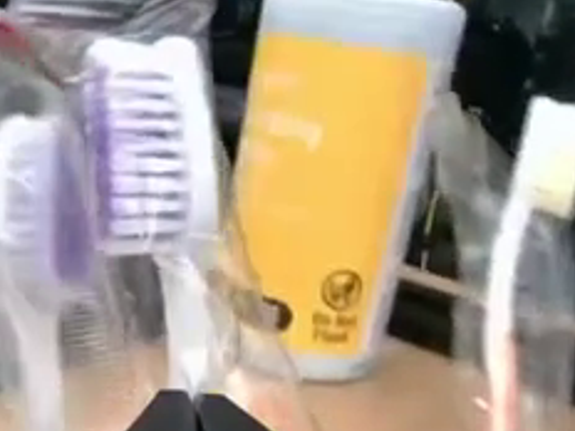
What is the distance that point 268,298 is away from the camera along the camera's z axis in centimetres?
46.1

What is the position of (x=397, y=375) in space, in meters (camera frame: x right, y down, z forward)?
(0.065, 0.098, 0.507)

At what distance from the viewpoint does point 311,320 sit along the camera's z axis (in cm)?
45.9

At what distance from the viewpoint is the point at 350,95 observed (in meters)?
0.433

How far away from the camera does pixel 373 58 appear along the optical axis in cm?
43.0

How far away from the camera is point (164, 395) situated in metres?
0.101

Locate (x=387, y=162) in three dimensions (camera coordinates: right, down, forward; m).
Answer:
(0.050, -0.027, 0.447)

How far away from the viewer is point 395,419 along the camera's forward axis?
0.448m

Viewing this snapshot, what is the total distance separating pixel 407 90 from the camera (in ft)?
1.438

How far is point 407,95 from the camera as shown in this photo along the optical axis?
439mm

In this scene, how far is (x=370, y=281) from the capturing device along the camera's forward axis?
465 mm
